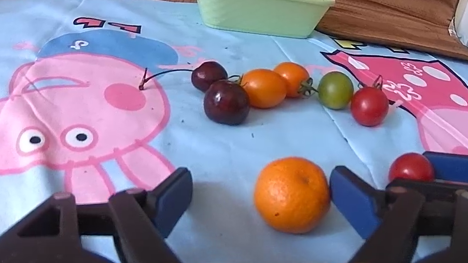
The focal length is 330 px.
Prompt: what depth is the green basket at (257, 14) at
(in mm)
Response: 360 millimeters

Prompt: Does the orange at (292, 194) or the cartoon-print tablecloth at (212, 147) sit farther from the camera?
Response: the cartoon-print tablecloth

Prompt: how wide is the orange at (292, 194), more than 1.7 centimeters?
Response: yep

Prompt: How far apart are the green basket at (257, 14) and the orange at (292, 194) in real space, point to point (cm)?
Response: 25.8 centimeters

